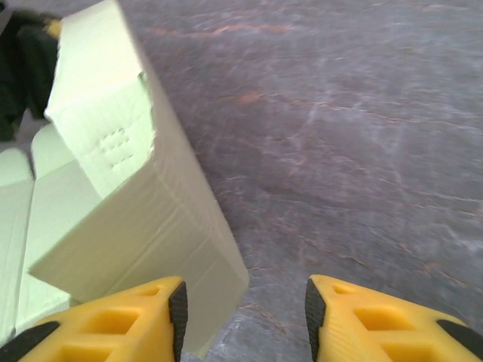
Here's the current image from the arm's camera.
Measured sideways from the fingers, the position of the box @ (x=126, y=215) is 3.4 cm to the left.
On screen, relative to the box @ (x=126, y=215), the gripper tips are lower.
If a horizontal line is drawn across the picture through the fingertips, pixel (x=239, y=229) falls above it.
